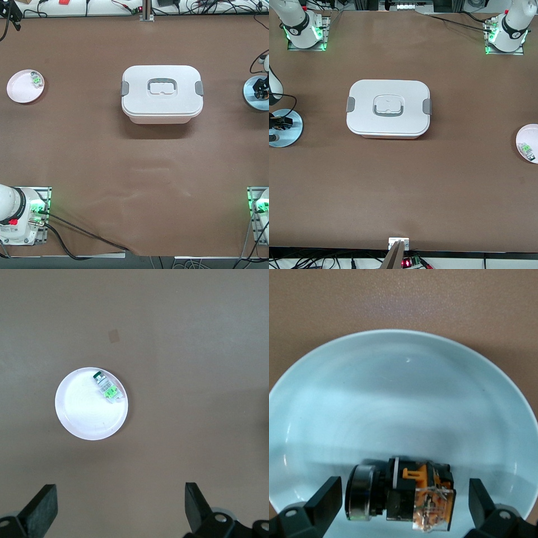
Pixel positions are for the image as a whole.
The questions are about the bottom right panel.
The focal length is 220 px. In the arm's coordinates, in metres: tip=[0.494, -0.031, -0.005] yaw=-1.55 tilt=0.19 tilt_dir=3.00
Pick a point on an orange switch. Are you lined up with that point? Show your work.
Orange switch: pixel (400, 495)
Where the gripper would land: (407, 483)
Error right in the picture ≈ -0.001 m
Error up in the picture ≈ 0.015 m, ignoring height (the point only appears below the landing spot because of the viewpoint)
Picture right, in the arm's axes = (cos(yaw), sin(yaw)) = (cos(-1.55), sin(-1.55)) = (0.021, -1.000)
Picture up, in the arm's axes = (-sin(yaw), cos(yaw)) = (1.000, 0.021)
Move = error right × picture right + error up × picture up = -0.001 × (0.021, -1.000) + 0.015 × (1.000, 0.021) = (0.015, 0.001) m
New position = tip + move = (0.494, -0.031) + (0.015, 0.001) = (0.509, -0.030) m
Length of the move = √(0.015² + 0.001²) = 0.015 m
Lined up (within 0.02 m)? 0.015 < 0.02, so yes
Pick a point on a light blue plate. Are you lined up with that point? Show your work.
Light blue plate: pixel (397, 398)
Where the gripper would land: (407, 483)
Error right in the picture ≈ -0.005 m
Error up in the picture ≈ 0.067 m
Picture right, in the arm's axes = (cos(yaw), sin(yaw)) = (cos(-1.55), sin(-1.55)) = (0.021, -1.000)
Picture up, in the arm's axes = (-sin(yaw), cos(yaw)) = (1.000, 0.021)
Move = error right × picture right + error up × picture up = -0.005 × (0.021, -1.000) + 0.067 × (1.000, 0.021) = (0.067, 0.006) m
New position = tip + move = (0.494, -0.031) + (0.067, 0.006) = (0.561, -0.025) m
Length of the move = √(0.067² + 0.006²) = 0.067 m
Lined up (within 0.02 m)? 0.067 ≥ 0.02, so no
